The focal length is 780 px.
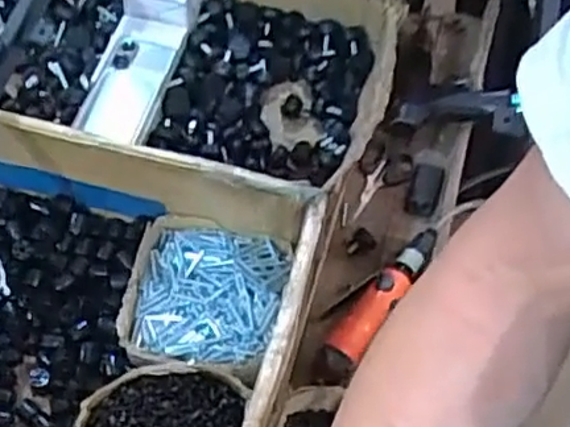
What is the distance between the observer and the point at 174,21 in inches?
37.55

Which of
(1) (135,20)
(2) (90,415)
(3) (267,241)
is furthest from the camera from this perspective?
(1) (135,20)

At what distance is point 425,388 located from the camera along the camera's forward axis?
0.43 m

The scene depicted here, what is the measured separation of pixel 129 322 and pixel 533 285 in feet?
1.34

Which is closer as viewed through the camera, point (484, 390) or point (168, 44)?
point (484, 390)

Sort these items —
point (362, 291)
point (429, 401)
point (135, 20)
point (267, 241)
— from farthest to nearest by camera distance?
point (135, 20)
point (362, 291)
point (267, 241)
point (429, 401)

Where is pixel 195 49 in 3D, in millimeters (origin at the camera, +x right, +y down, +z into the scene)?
(-106, -193, 937)

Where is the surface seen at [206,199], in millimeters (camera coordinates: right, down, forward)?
(-76, -13, 754)

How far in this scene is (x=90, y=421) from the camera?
2.208 ft

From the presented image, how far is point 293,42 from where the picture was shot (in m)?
0.99

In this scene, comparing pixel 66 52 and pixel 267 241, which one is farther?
pixel 66 52

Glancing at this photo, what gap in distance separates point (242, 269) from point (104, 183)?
0.17 metres

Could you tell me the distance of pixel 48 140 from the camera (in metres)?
0.75

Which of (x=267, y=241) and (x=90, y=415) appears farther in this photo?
(x=267, y=241)

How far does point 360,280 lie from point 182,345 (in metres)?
0.25

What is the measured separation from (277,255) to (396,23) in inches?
10.63

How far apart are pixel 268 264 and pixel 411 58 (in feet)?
1.57

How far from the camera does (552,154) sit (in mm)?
376

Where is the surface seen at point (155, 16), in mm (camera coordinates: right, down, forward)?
(-157, -236, 949)

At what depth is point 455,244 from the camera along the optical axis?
0.45 metres

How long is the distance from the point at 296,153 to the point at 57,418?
40.0cm

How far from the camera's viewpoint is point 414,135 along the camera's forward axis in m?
1.00

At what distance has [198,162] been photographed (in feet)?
2.33
